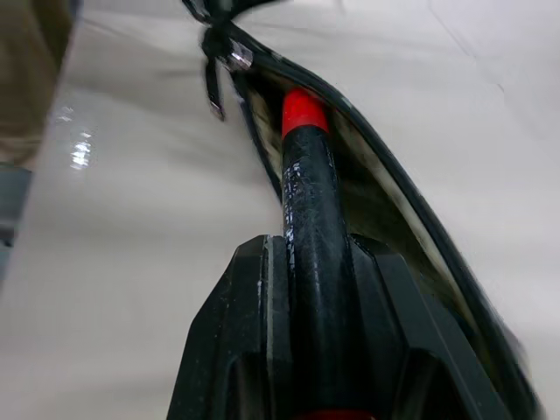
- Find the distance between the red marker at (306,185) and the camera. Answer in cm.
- 9.7 centimeters
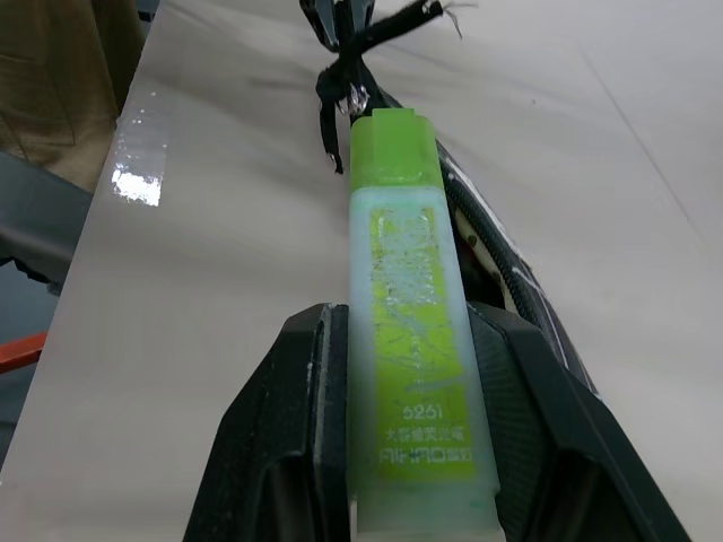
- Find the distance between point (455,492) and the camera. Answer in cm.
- 6.8 centimeters
